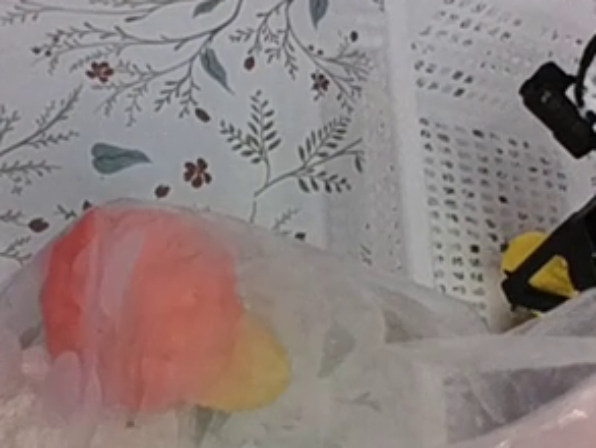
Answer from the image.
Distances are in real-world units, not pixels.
d(the spot at pixel 436,127, the spot at pixel 114,363)	29.7 cm.
true distance the spot at pixel 291,212 to the spot at pixel 31,92	16.2 cm.
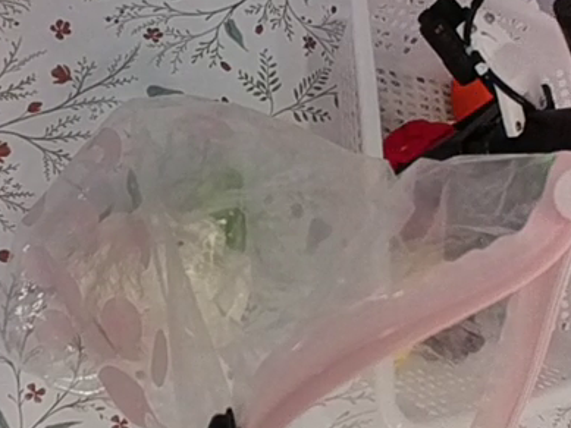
d(the spot at pixel 165,3, the spot at pixel 168,34)	3.0 cm.
true distance the spot at pixel 288,82 to the spot at pixel 300,5	8.4 cm.
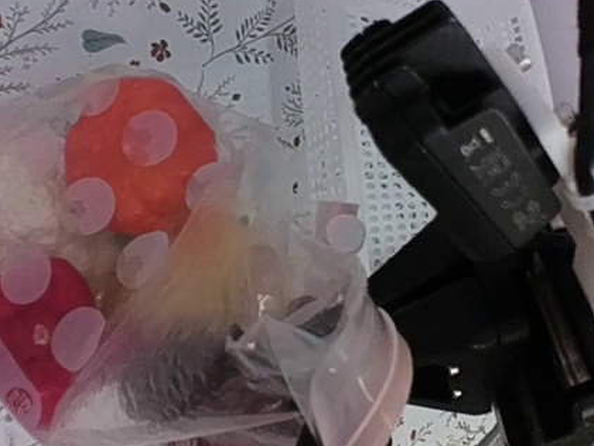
d(the spot at pixel 84,382, the spot at pixel 371,344)	14.8 cm.
true distance the spot at pixel 491,300 to the spot at pixel 508,408	4.4 cm.
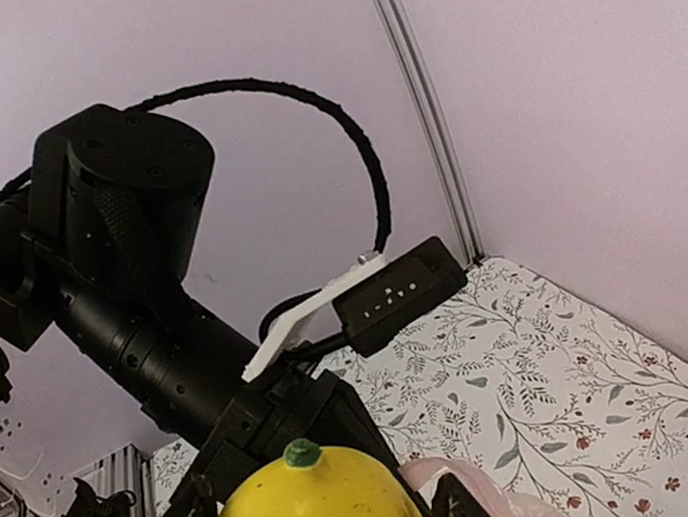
d(the spot at pixel 6,153, the spot at pixel 325,494)	67.1 cm.
true distance the spot at pixel 657,189 to the spot at pixel 387,292	41.1 cm.
